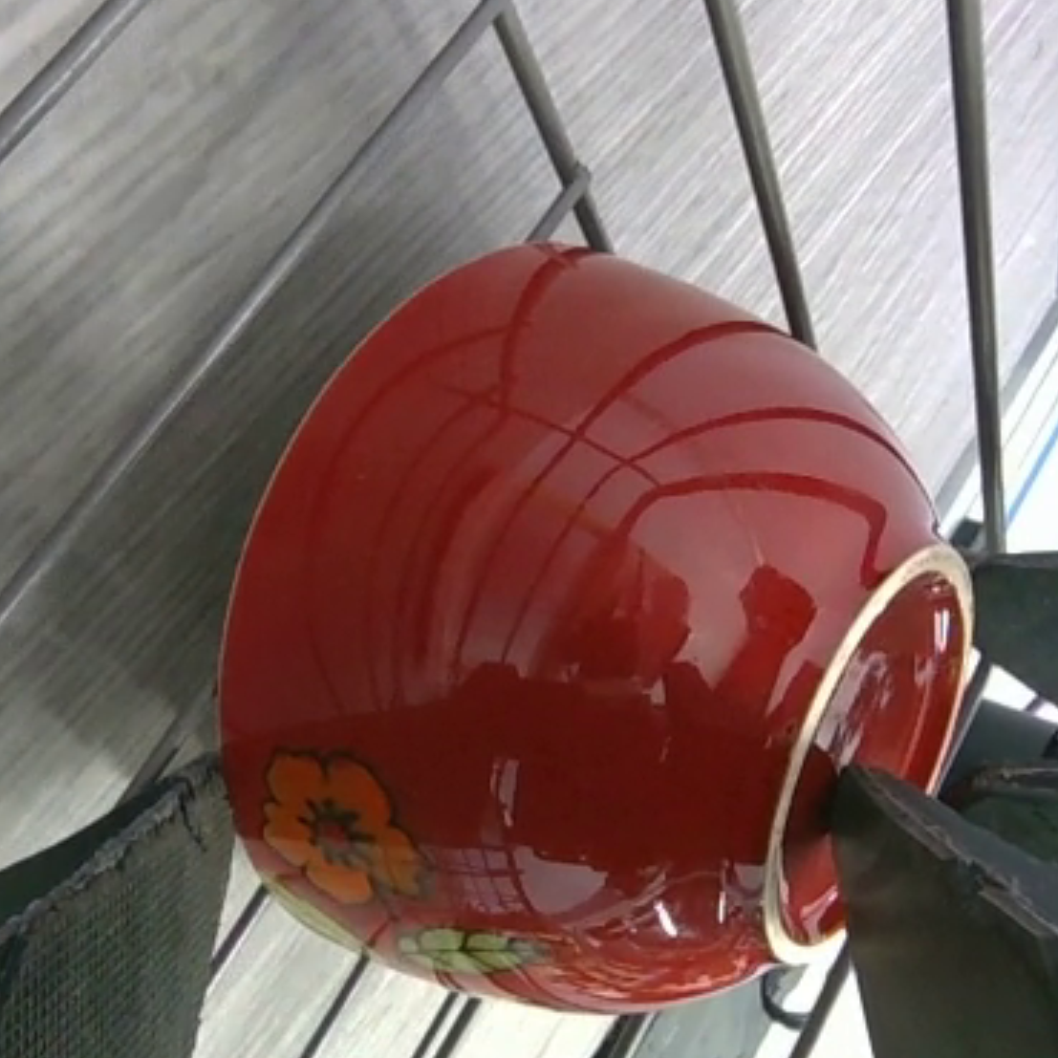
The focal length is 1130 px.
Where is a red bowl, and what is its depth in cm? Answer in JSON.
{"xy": [594, 577], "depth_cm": 11.8}
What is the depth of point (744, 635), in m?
0.119
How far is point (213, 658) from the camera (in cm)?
16.7
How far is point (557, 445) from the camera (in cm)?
12.2
